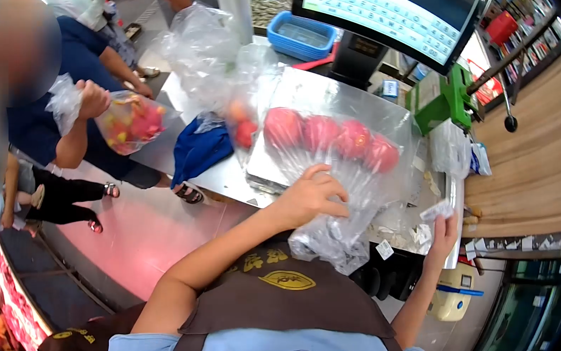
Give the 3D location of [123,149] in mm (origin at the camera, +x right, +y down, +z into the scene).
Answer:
(-409, -68, 458)

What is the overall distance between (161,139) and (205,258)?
490 millimetres

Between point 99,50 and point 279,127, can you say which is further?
point 99,50

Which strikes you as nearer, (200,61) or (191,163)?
(200,61)

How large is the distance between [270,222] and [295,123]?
0.180m

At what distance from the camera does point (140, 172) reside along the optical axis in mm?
738

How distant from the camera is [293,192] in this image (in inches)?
13.95

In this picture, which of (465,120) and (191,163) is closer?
(465,120)

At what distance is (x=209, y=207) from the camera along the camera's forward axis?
1.352 m

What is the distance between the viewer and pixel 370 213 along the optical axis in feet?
1.154

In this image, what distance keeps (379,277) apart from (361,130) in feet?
2.902

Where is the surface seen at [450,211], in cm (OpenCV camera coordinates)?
(27.8, 6.0, 26.9)

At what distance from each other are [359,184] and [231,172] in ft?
1.154

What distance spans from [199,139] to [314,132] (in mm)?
354

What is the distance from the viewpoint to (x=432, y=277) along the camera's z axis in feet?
0.900

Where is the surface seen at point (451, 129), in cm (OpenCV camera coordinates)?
(61.9, -15.8, 58.8)

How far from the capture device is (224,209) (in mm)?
1355

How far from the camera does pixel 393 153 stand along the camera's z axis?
0.393 metres

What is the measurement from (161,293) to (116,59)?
767 mm

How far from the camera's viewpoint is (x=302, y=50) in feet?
2.033

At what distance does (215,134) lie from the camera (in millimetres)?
575
